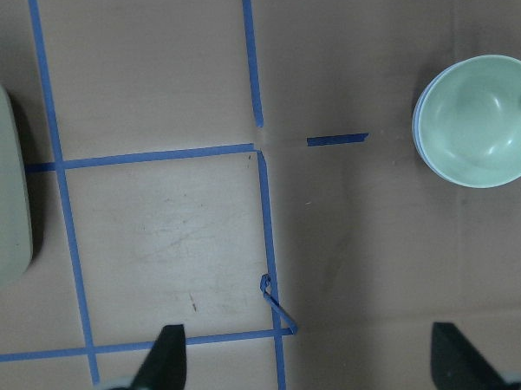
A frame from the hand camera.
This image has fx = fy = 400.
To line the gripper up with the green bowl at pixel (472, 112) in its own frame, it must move 108 mm up.
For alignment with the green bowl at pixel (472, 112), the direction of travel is right.
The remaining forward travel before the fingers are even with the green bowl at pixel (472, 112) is 322 mm.
